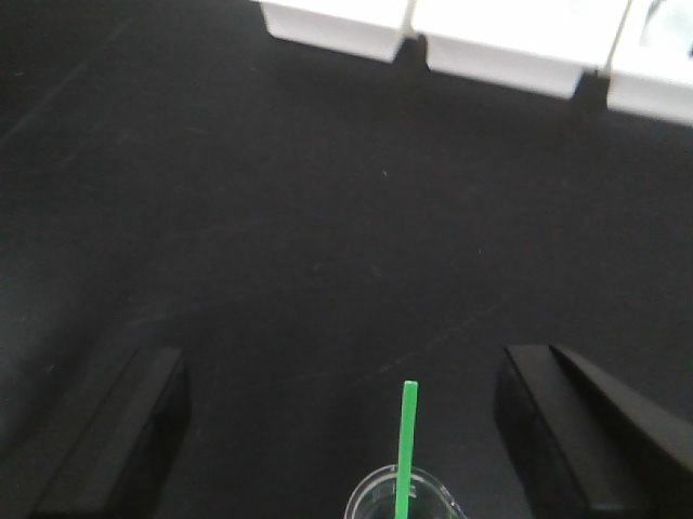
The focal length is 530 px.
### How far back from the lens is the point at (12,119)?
47.8 centimetres

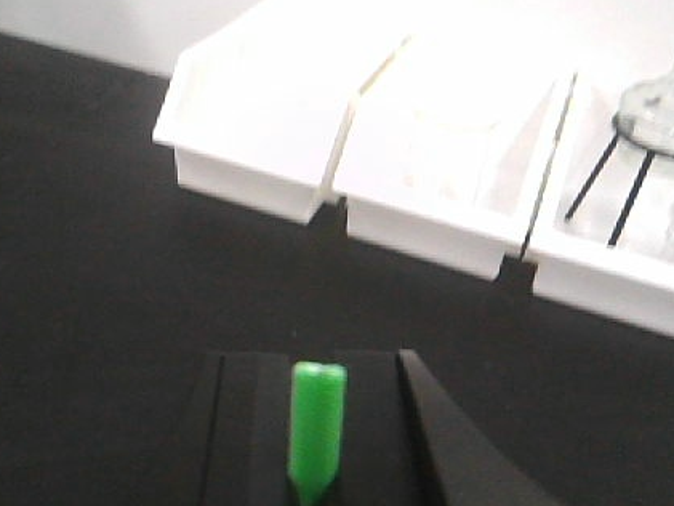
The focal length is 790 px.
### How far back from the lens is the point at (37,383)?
49.9 centimetres

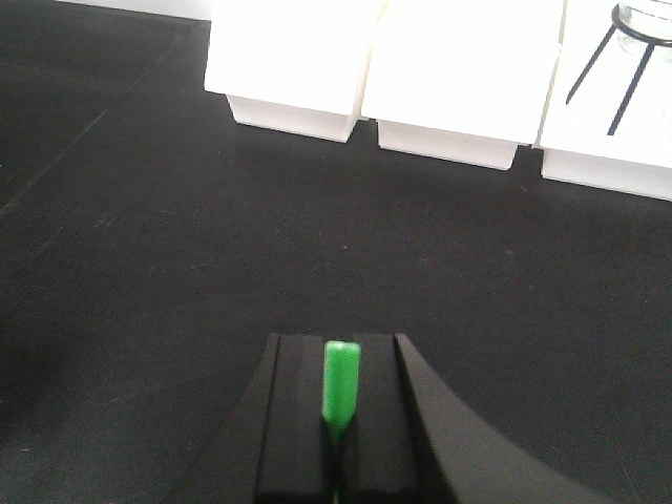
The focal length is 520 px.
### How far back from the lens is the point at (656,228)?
45.0 centimetres

